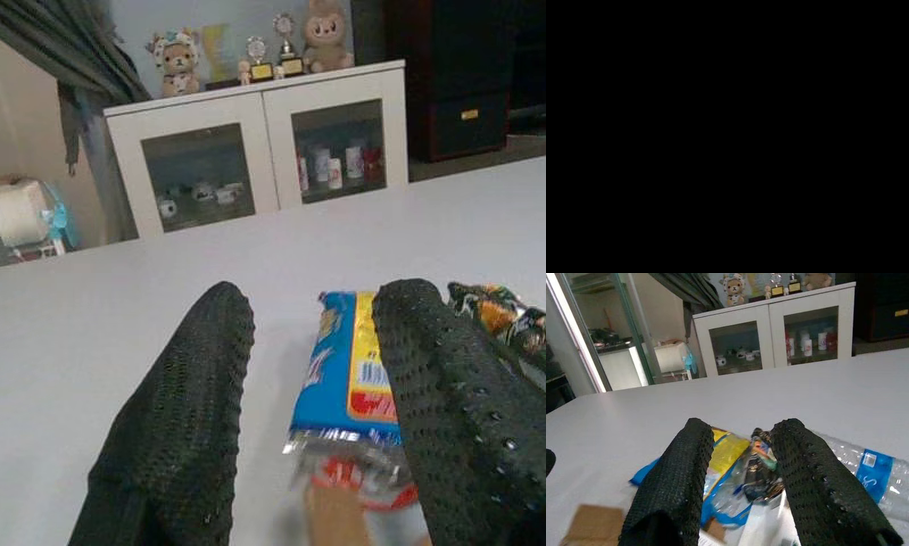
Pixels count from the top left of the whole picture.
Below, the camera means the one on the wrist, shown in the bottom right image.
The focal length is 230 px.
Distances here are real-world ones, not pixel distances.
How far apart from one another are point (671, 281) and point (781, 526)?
135.2 centimetres

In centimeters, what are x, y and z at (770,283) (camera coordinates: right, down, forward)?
(21.9, -63.3, 116.8)

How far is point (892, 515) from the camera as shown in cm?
19.0

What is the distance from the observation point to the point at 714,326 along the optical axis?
3.463ft

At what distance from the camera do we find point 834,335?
3.311 ft

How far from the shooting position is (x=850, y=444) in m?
0.219

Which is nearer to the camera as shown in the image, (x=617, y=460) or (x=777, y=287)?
(x=617, y=460)

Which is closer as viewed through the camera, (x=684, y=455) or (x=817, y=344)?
(x=684, y=455)

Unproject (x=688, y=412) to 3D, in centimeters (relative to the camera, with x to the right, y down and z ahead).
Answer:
(-8.0, 1.2, 47.4)

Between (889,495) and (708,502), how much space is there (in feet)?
0.522

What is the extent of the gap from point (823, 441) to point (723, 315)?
1044 mm

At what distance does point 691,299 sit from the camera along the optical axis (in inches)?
49.91

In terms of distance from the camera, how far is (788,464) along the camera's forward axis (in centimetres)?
8.7

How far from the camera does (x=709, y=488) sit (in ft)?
0.799

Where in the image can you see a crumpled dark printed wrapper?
(764, 469)

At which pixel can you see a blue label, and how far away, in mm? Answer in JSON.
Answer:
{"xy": [869, 469], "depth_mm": 195}

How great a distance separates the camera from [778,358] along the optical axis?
107.4 centimetres

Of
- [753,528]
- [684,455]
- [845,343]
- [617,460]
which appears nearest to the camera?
[684,455]

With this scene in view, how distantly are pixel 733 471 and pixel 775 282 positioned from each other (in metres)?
1.173
